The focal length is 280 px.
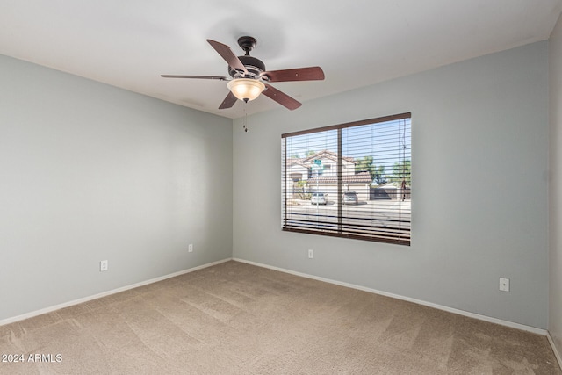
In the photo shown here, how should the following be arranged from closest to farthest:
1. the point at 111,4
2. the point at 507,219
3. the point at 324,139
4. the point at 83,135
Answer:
the point at 111,4
the point at 507,219
the point at 83,135
the point at 324,139

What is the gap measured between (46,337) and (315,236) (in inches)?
121

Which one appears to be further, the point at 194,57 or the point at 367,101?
the point at 367,101

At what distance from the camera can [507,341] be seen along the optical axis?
237cm

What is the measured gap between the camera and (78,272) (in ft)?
10.5

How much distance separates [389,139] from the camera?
3.38 meters

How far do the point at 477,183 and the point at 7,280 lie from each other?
468 cm

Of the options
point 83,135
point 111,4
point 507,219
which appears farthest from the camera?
point 83,135

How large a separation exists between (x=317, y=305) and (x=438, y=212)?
1659 millimetres

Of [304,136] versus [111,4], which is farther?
[304,136]

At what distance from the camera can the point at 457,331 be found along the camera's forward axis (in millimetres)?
2529

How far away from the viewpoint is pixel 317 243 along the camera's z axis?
158 inches

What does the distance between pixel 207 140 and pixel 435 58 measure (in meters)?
3.39

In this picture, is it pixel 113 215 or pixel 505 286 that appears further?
pixel 113 215

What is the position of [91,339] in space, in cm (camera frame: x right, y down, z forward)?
(-163, 130, 241)

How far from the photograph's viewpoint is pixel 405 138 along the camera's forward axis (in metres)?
3.26

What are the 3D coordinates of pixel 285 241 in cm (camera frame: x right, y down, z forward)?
(7, 85, 436)

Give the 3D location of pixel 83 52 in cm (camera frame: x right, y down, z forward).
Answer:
(-187, -128, 266)

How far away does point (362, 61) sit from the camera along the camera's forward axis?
2.86 m

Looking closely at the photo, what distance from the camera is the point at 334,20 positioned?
2.17 metres

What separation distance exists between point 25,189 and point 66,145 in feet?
1.95

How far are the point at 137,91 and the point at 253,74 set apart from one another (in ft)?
7.55

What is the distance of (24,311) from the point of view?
110 inches
